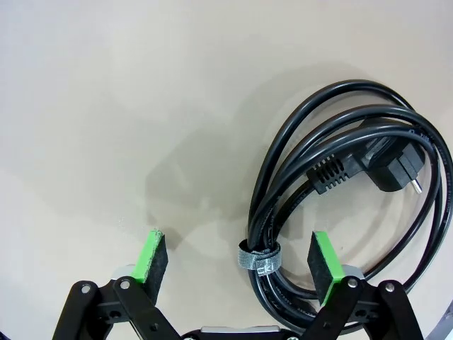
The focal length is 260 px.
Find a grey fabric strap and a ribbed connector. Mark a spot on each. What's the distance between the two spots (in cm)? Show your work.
Grey fabric strap: pixel (257, 256), depth ≈ 13.1 cm
Ribbed connector: pixel (329, 177), depth ≈ 12.6 cm
Difference across the image ≈ 5.6 cm
Depth difference = 13.1 − 12.6 = 0.5 cm
Straight-line distance = √(difference across the image² + depth difference²) = √(5.6² + 0.5²) = 5.6 cm
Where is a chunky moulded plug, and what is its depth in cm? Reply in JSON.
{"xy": [392, 166], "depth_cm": 11.3}
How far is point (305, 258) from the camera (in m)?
0.16
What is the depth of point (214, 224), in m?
0.15
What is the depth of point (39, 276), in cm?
15.7
